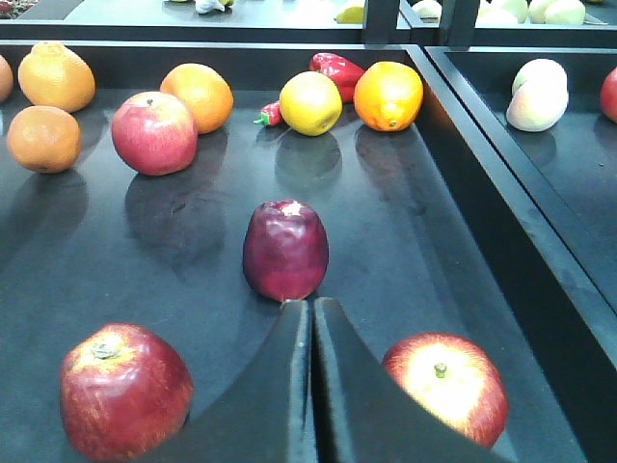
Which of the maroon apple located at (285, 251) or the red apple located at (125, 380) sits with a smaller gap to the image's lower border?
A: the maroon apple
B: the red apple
B
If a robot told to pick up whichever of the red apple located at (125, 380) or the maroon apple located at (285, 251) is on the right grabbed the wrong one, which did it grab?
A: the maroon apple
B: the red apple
B
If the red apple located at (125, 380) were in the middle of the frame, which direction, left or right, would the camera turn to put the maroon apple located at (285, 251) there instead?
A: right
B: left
A
